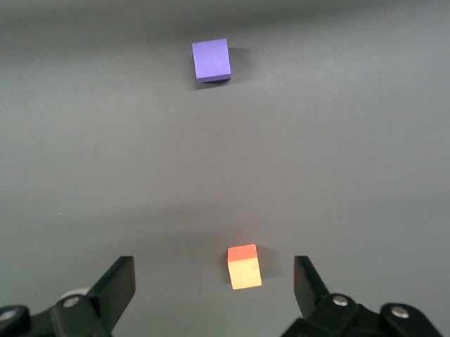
### What's farther from the viewpoint: the small violet-purple matte cube or the orange block?
The orange block.

### the small violet-purple matte cube, width
Report lengths in m.
Approximately 0.062 m.

### Estimate the orange block's real width, not how big it looks in the image. Report lengths in m.
I'd put it at 0.060 m.

